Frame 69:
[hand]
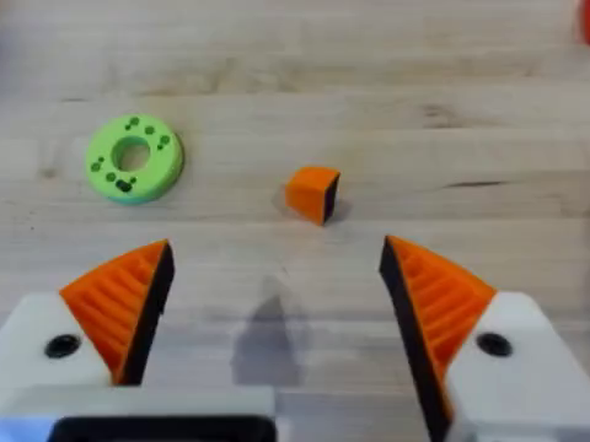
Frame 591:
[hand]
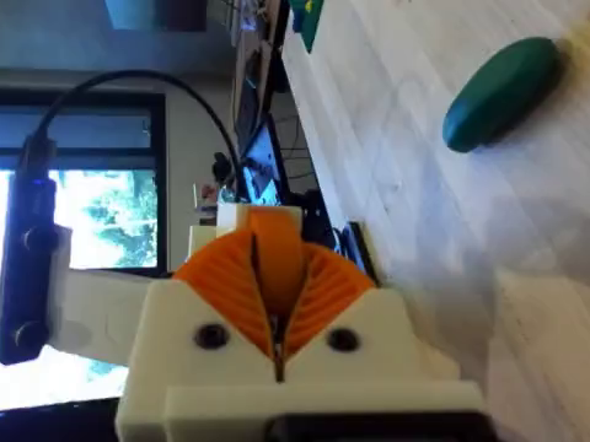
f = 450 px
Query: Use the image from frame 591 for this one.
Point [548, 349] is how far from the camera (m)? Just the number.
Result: 0.258
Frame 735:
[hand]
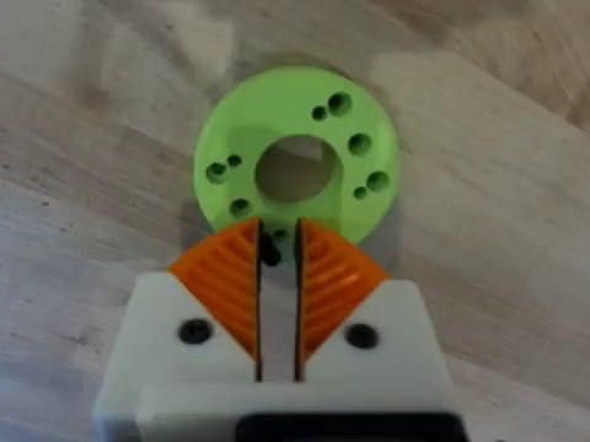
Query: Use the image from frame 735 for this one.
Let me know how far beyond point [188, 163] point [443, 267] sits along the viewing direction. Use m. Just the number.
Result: 0.044
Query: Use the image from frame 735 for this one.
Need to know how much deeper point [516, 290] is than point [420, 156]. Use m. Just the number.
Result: 0.042
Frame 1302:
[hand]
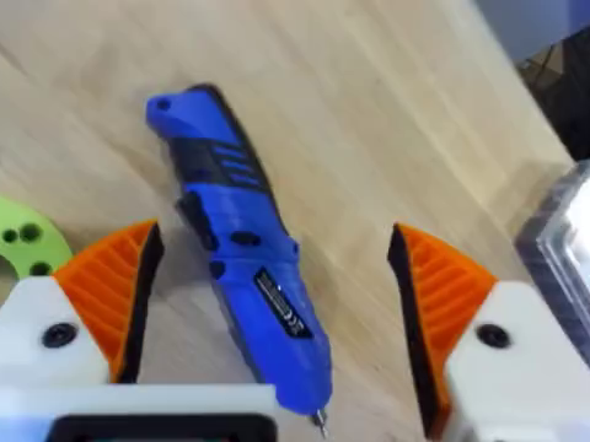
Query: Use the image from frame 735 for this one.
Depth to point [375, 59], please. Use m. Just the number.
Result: 0.198
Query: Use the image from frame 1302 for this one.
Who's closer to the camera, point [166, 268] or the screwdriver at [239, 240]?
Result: screwdriver at [239, 240]
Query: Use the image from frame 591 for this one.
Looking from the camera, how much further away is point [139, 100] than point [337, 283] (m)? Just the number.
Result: 2.693
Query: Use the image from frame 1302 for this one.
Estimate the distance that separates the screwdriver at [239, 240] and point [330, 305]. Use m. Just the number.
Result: 0.121
